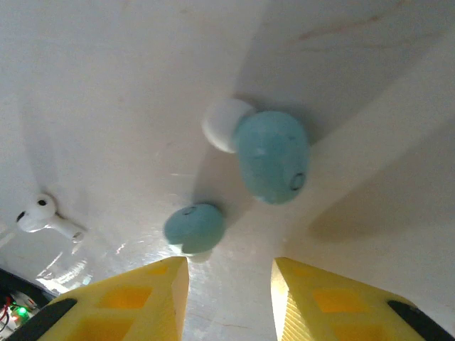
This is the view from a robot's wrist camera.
The lateral offset of the white stemmed earbud located at x=45, y=217 from the gripper fingertips is 9.2 centimeters to the left.
